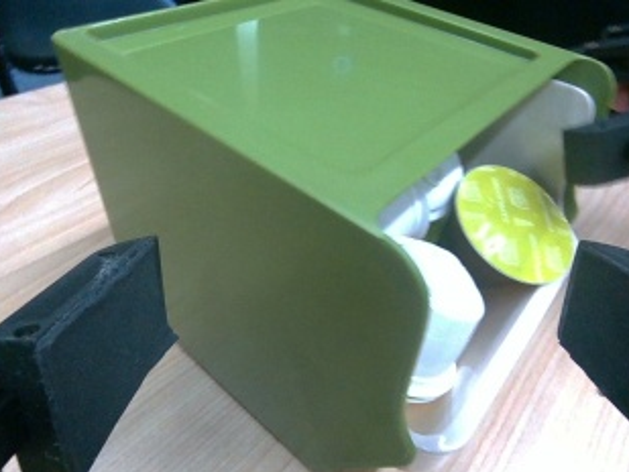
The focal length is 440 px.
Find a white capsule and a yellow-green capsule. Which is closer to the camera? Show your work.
White capsule: pixel (444, 306), depth ≈ 12.6 cm
Yellow-green capsule: pixel (513, 224), depth ≈ 17.1 cm
Depths: 12.6 < 17.1
Closer to the camera: white capsule
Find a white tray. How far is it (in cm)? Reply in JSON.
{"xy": [489, 344], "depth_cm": 15.4}
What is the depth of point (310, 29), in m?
0.171
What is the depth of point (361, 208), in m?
0.087
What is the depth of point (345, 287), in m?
0.096
